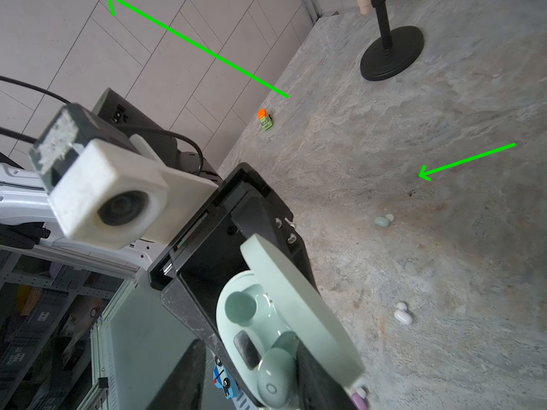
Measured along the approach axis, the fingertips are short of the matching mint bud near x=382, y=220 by 26.9 centimetres.
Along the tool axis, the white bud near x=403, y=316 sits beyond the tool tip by 15.9 centimetres.
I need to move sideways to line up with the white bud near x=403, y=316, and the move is 21.5 centimetres right.
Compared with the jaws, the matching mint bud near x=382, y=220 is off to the right.
